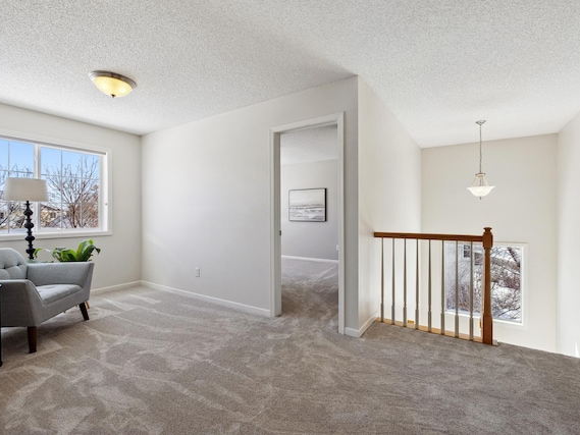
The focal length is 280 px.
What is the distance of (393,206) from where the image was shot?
380 cm

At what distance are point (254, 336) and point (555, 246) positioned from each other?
515 cm

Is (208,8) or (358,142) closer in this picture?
(208,8)

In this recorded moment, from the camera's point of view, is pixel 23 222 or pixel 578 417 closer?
pixel 578 417

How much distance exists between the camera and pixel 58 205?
401 centimetres

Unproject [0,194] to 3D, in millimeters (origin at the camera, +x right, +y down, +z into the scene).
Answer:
(-3492, -284, 3526)

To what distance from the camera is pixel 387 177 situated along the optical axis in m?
3.54

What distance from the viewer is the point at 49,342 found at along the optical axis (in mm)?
2603

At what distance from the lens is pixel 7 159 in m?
3.55

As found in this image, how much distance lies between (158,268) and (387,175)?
11.9ft

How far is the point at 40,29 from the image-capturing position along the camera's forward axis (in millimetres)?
2041

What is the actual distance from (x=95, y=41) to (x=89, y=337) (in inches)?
100

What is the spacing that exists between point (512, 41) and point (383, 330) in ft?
8.72

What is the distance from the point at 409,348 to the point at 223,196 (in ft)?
8.70

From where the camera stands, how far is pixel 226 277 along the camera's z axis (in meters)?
3.57

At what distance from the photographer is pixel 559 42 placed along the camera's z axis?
2.00 metres

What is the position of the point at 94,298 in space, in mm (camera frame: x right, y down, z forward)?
(-2649, 1108, 3903)

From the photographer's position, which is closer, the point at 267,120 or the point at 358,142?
the point at 358,142

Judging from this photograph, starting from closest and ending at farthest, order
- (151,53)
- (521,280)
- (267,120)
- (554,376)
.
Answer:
(554,376) → (151,53) → (267,120) → (521,280)

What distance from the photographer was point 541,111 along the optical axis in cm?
344

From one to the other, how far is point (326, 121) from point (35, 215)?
12.8 feet

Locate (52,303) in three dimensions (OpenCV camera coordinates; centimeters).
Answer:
(-218, 79, 266)

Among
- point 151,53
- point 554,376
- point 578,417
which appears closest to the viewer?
point 578,417
